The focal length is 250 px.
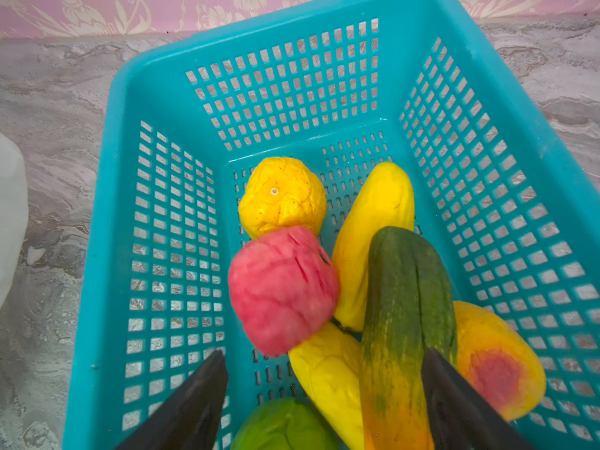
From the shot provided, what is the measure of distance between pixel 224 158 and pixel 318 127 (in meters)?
0.111

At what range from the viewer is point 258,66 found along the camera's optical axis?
0.234 meters

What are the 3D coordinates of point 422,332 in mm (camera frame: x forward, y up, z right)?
(130, -53, 66)

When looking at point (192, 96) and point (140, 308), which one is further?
point (192, 96)

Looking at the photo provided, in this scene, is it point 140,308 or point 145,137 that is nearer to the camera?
point 140,308

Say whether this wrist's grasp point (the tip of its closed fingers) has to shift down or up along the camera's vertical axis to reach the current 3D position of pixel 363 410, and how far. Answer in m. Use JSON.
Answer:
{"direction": "down", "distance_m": 0.044}

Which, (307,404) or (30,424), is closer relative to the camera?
(307,404)

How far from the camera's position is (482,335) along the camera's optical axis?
0.144m

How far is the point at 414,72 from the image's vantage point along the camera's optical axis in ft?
0.769

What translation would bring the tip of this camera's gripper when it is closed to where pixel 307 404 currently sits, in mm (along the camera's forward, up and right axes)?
(74, -62, -3)

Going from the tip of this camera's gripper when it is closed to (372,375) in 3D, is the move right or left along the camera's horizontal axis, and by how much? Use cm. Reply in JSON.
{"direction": "right", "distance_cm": 3.0}

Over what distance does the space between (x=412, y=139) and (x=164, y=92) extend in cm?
24.0

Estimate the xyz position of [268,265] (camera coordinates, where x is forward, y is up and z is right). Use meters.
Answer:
(0.153, -0.022, -0.018)

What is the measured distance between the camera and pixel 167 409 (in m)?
0.074

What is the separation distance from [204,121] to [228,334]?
0.189 meters

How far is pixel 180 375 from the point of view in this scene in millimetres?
178

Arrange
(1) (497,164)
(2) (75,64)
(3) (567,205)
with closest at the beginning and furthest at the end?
(3) (567,205) → (1) (497,164) → (2) (75,64)

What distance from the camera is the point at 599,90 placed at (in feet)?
0.825

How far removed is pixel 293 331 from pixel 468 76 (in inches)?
8.06

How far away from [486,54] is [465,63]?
1.3 centimetres

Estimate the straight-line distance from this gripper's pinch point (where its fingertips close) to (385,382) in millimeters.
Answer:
53

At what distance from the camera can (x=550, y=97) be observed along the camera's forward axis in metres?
0.255

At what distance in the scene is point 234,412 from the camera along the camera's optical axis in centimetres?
20.0

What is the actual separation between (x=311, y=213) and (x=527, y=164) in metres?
0.144

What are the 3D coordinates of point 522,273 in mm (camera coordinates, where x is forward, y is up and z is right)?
(153, -29, 145)

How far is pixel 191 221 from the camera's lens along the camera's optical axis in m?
0.232

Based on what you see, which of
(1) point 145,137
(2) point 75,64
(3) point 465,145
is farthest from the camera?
(2) point 75,64
